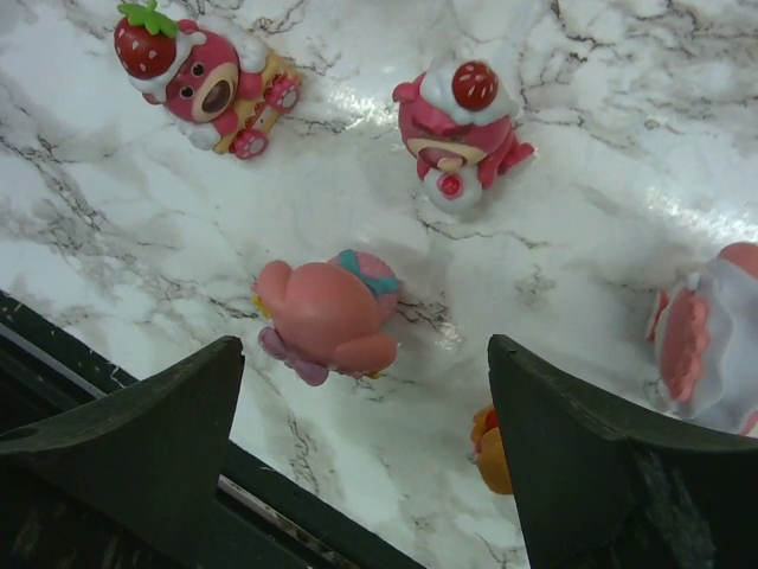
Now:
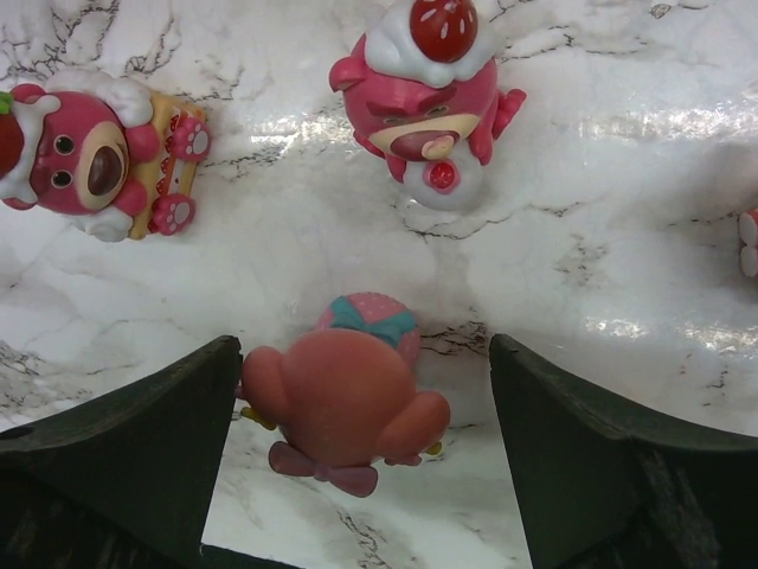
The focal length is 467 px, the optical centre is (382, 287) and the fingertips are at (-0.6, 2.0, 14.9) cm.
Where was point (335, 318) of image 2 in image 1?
[340, 262]
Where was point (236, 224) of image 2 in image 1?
[292, 169]
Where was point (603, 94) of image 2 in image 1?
[591, 169]
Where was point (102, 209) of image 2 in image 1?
[203, 122]
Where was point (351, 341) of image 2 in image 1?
[343, 278]
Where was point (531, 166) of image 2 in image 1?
[521, 203]
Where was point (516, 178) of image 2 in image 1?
[508, 208]
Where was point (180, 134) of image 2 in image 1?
[277, 88]
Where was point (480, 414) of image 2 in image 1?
[420, 375]
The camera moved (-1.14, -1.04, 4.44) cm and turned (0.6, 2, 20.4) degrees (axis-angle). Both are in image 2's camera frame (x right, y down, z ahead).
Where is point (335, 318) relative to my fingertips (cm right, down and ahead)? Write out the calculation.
Same point in image 1: (340, 262)
Lens distortion: small
With the camera's turn undone = (340, 262) rotated by (-0.6, -2, -20.4) degrees = (319, 286)
Disparity in y = 286 - 318 = -32 px
Pixels from centre = 286 - 287 = -1 px
Depth = (focal length * move down - pixels from centre * move ahead) / disparity = (467 * (-1.04) - (-1) * 4.44) / (-32) = (-485.68 - (-4.44)) / (-32) = -481.24 / (-32) = 15.0 cm
Right of the camera = (x - centre x) * depth / focal length = (335 - 382) * 15.0 / 467 = -1.5 cm
Down from the camera = (y - centre y) * depth / focal length = (318 - 287) * 15.0 / 467 = 1.0 cm
Offset = (right, down, depth) - fingertips = (-1.5, 1.0, 15.0) - (-0.6, 2.0, 14.9) = (-0.9, -1.0, 0.1) cm
Between the fingers? maybe
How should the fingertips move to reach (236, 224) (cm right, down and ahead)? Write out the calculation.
Same point in image 1: (292, 169)
Lens distortion: small
With the camera's turn undone = (292, 169) rotated by (-0.6, -2, -20.4) degrees = (241, 215)
Disparity in y = 215 - 224 = -9 px, too small to triangulate
Estimated depth ~ 17.3 cm
Right of the camera = (x - centre x) * depth / focal length = (236 - 382) * 17.3 / 467 = -5.4 cm
Down from the camera = (y - centre y) * depth / focal length = (224 - 287) * 17.3 / 467 = -2.3 cm
Offset = (right, down, depth) - fingertips = (-5.4, -2.3, 17.3) - (-0.6, 2.0, 14.9) = (-4.8, -4.3, 2.4) cm
Between the fingers? no
